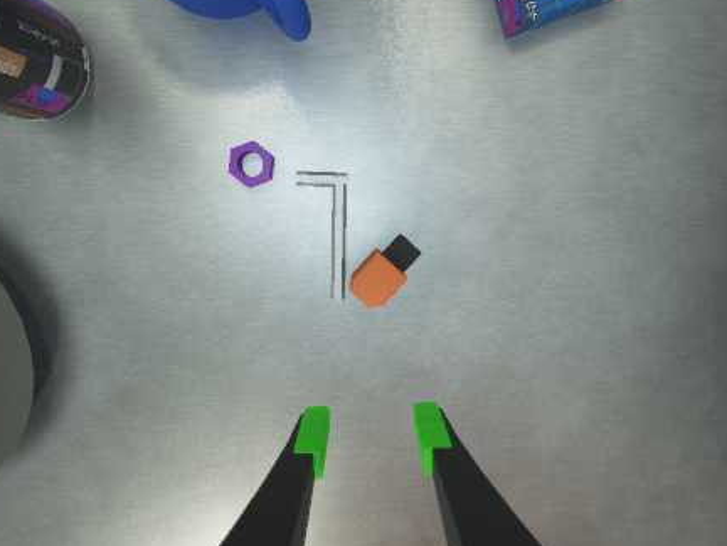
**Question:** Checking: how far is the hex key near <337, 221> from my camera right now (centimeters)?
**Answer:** 22 centimeters

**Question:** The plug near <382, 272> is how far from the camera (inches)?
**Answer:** 8 inches

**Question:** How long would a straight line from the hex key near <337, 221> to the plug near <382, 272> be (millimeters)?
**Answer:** 35 millimeters

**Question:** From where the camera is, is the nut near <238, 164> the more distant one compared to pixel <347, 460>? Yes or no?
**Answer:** no

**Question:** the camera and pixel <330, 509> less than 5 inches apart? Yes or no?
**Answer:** no

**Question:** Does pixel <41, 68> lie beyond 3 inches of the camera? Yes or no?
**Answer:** yes

